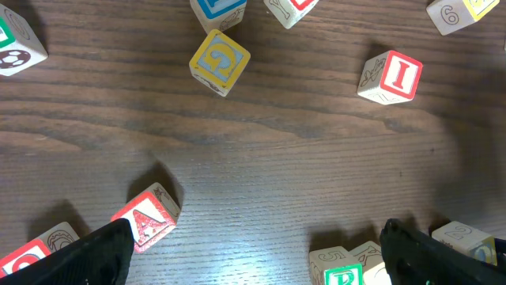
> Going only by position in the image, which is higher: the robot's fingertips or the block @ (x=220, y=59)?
the block @ (x=220, y=59)
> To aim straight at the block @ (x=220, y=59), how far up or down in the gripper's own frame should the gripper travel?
up by 47 mm
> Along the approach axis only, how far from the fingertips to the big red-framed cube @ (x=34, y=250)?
36 mm
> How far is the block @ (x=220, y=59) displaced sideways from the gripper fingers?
left by 22 mm
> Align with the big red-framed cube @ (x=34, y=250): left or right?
left
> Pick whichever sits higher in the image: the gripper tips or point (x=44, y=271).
the gripper tips
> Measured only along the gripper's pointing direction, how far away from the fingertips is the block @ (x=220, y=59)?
102 mm
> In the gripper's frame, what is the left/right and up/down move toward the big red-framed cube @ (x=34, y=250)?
left by 130 mm, down by 52 mm
